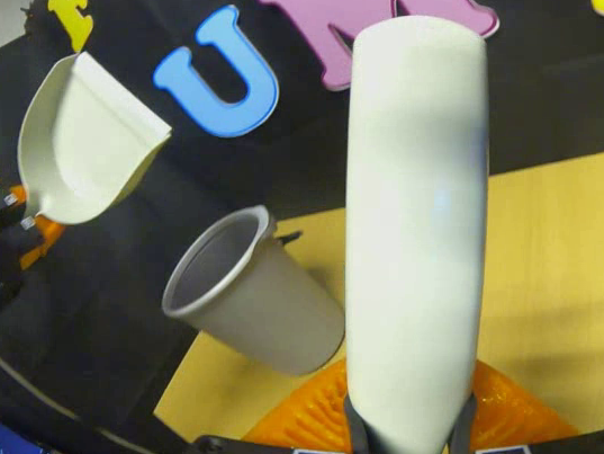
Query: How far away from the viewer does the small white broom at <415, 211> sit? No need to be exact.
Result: 8 cm
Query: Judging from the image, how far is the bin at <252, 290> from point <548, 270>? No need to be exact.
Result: 41 cm
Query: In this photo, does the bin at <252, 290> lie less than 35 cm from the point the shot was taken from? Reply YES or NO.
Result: NO
